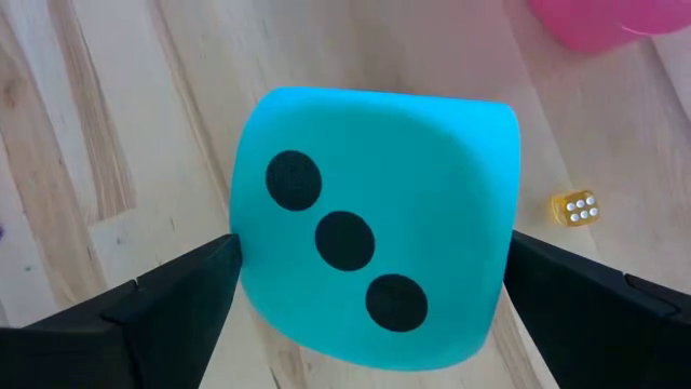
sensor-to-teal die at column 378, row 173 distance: 3.6 in.
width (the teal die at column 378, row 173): 3.0 in.
